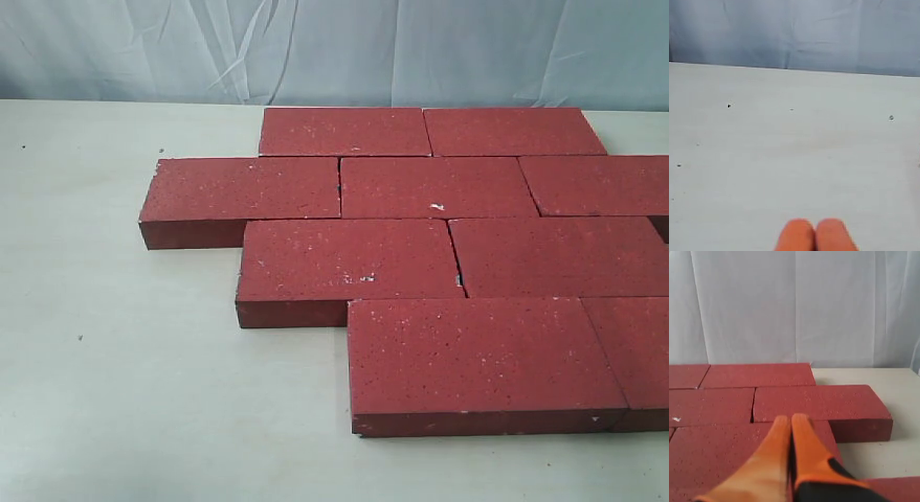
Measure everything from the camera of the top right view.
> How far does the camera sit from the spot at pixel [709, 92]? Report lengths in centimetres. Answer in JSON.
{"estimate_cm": 63.1}
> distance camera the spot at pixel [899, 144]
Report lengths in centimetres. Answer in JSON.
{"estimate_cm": 52.1}
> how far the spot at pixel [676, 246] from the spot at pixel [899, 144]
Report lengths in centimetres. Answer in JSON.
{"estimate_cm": 26.7}
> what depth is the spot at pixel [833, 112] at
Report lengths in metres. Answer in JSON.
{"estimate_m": 0.587}
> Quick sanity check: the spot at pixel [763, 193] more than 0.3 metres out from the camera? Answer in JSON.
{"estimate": true}
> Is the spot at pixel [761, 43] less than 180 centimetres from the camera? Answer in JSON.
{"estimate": true}
